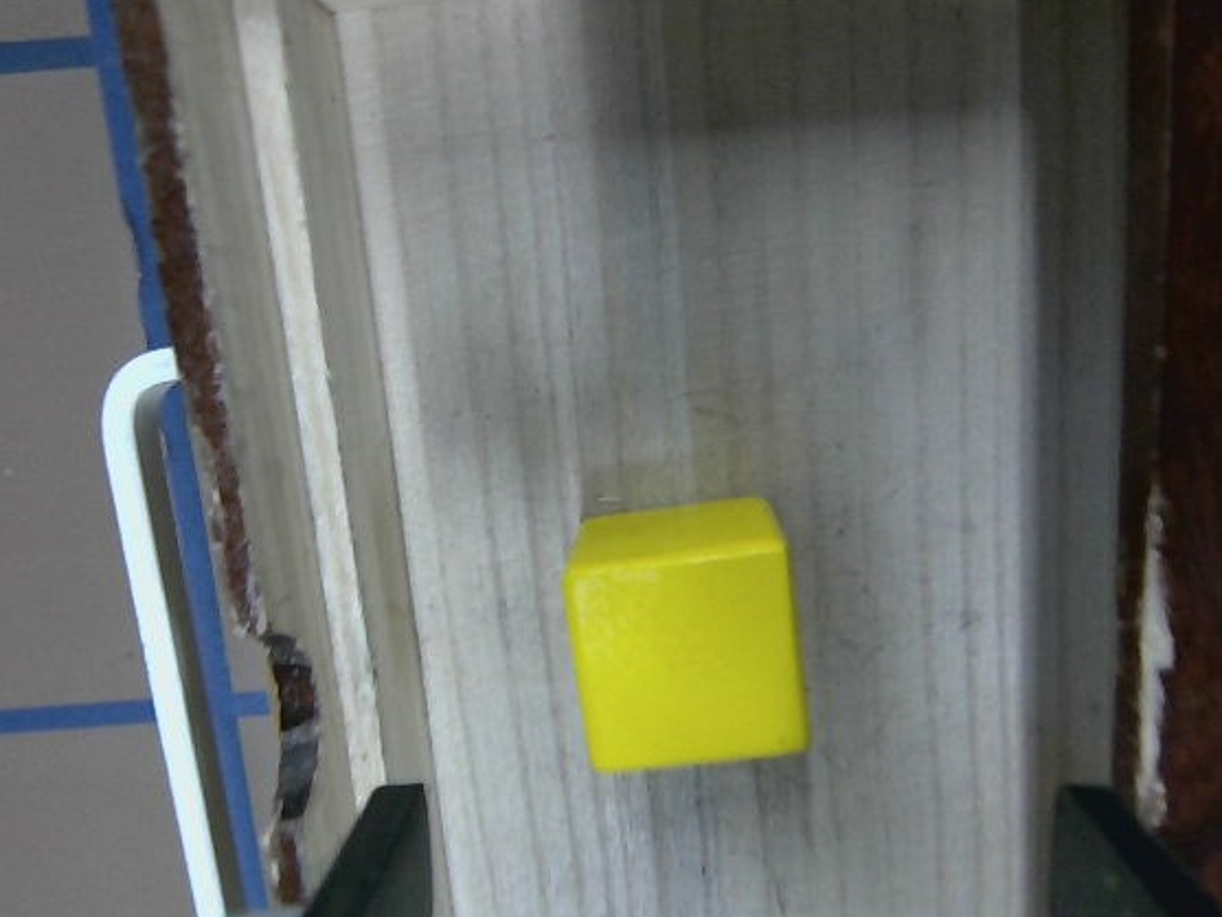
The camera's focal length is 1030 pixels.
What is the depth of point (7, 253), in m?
0.36
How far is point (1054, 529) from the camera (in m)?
0.26
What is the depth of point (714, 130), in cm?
24.0
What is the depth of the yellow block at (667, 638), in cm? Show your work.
Actual size ≈ 4.5 cm
Edge pixels: (573, 650), (795, 623)
Size in pixels = √((795 - 573)² + (650 - 623)²) = 224 px
Distance from the camera = focal length × actual size / size in pixels = 1030 × 4.5 / 224 = 20.7 cm
